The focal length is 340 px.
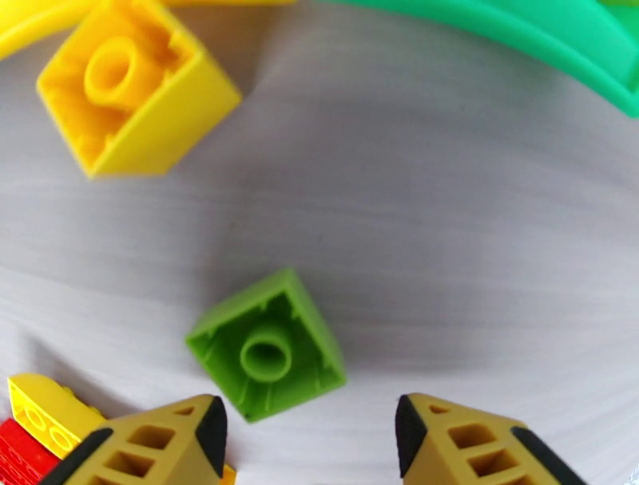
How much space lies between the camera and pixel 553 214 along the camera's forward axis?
99mm

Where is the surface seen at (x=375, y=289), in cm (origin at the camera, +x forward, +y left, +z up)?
(10.3, -1.8, -1.4)

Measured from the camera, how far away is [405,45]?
8.8 centimetres

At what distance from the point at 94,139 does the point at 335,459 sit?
0.14 m

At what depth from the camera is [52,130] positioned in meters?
0.09

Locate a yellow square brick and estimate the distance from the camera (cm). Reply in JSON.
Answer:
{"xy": [132, 88], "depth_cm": 5.2}

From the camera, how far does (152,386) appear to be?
4.27 inches

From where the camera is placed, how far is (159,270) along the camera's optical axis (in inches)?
3.93

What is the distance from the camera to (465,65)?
0.293 ft

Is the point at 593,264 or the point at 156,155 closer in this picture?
the point at 156,155

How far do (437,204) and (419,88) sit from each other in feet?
0.12

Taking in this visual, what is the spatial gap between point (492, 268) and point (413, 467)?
6.9 cm

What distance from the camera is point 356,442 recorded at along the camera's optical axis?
0.12 metres

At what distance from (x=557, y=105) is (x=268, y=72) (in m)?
0.10

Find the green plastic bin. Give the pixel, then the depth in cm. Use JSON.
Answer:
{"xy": [520, 32], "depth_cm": 5.7}

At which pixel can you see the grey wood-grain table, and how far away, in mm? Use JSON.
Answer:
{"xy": [478, 238], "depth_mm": 100}

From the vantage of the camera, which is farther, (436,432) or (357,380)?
(357,380)

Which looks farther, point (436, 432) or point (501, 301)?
point (501, 301)

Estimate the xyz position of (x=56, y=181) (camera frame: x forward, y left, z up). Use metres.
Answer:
(0.092, 0.096, 0.023)

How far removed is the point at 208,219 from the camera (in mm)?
97
